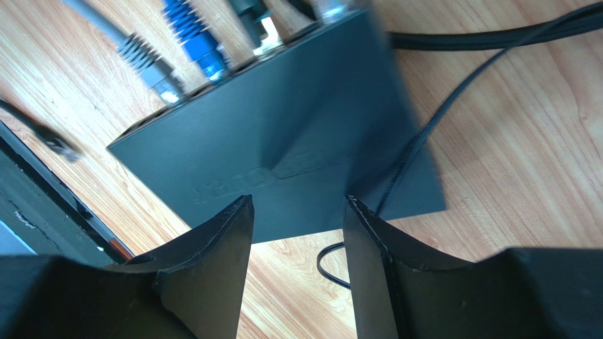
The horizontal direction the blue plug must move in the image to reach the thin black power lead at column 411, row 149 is right.
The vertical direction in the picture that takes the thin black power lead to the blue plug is up.
